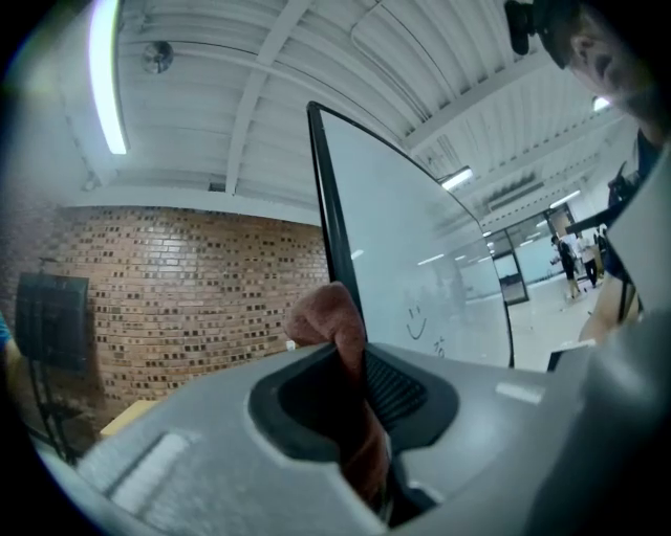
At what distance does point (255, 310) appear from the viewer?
1.26 m

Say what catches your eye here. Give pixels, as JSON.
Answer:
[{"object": "reddish-brown cloth", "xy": [333, 321]}]

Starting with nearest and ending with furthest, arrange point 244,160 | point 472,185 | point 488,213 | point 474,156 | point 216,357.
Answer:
1. point 216,357
2. point 244,160
3. point 474,156
4. point 472,185
5. point 488,213

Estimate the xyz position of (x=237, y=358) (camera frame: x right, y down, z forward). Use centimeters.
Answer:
(-85.7, 73.9, 105.9)

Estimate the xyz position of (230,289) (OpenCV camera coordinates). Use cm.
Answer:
(-94.7, 18.3, 117.4)

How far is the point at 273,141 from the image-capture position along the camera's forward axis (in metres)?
1.15

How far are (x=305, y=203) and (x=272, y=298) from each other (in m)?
1.33

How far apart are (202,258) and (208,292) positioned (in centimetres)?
29.7

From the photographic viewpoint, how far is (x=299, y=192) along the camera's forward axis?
6.111ft

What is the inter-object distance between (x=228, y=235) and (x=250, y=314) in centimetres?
74.4

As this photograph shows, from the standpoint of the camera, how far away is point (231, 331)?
109.7cm

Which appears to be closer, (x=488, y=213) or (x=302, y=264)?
(x=302, y=264)

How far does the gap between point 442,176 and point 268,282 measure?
104.76 inches

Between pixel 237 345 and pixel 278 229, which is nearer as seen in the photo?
pixel 237 345

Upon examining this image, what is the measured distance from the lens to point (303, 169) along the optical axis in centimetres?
154.3

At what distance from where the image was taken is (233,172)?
3.799ft

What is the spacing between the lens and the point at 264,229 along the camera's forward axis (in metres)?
1.48

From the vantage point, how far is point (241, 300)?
1.21m
